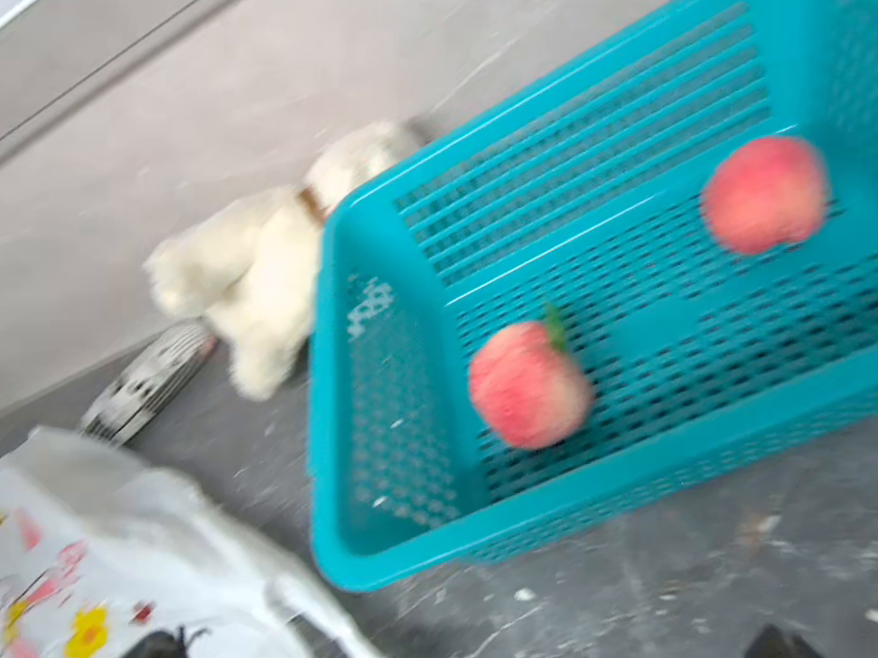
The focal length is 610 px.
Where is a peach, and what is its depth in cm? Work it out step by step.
Position in the image: (768, 193)
Edge pixels: (750, 143), (778, 245)
Apparent size = √((778 - 750)² + (245 - 143)²) = 106 px
Actual size ≈ 5.5 cm
Distance from the camera = focal length × actual size / apparent size = 610 × 5.5 / 106 = 31.7 cm
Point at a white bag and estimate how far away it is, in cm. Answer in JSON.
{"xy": [93, 551], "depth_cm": 42.3}
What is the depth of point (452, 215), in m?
0.43
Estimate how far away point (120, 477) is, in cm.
47.9
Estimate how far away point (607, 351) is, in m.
0.38
